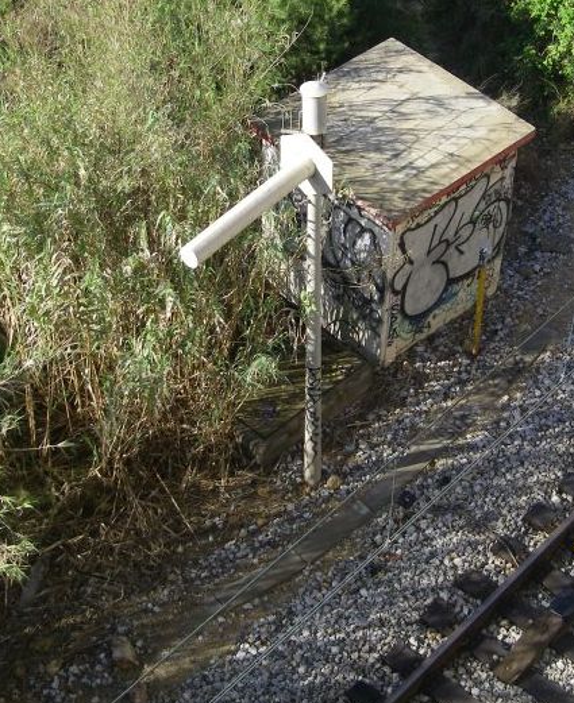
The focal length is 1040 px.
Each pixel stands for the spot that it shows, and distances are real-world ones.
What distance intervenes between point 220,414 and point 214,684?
2002 mm

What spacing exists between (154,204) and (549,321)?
13.0 ft

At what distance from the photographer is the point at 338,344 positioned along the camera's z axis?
9.43m

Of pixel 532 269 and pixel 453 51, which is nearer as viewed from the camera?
pixel 532 269

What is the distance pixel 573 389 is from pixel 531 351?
2.09ft

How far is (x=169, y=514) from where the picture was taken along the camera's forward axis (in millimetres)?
8244

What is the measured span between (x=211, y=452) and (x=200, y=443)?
0.26 m

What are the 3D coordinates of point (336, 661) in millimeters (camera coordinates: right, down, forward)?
(349, 2161, 7323)

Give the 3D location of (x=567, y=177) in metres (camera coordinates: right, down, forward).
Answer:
(3.14, -1.95, 11.56)

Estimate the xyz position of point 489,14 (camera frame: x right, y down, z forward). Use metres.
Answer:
(2.39, -3.98, 12.15)

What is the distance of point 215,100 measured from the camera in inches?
359

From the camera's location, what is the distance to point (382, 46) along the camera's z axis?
33.1ft

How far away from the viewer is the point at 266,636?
756 centimetres

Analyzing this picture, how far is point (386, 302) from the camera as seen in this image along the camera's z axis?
883cm

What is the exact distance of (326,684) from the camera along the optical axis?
720cm

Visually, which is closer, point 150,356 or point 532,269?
point 150,356

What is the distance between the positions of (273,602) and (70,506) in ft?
5.57

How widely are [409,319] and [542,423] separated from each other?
57.3 inches

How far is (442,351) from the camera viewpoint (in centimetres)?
961

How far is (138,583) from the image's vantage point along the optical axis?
7.92 m

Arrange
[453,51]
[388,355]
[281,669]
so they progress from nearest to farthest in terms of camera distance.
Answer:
[281,669], [388,355], [453,51]

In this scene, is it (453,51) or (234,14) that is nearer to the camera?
(234,14)

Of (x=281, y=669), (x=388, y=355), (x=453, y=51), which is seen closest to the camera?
(x=281, y=669)
